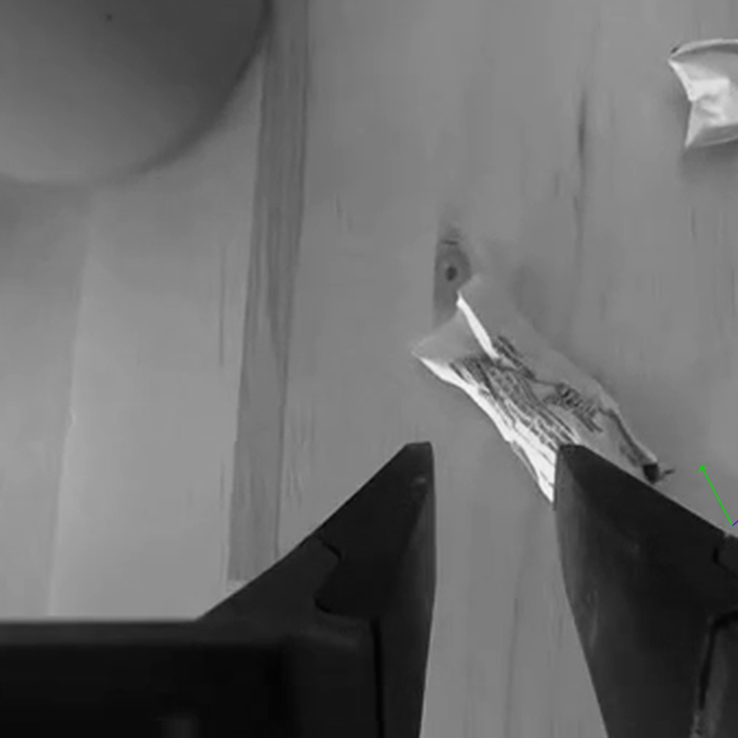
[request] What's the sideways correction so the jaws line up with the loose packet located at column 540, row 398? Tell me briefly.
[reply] Roughly 11 millimeters right for the loose packet located at column 540, row 398.
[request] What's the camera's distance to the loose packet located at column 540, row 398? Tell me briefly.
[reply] Close to 138 millimeters.
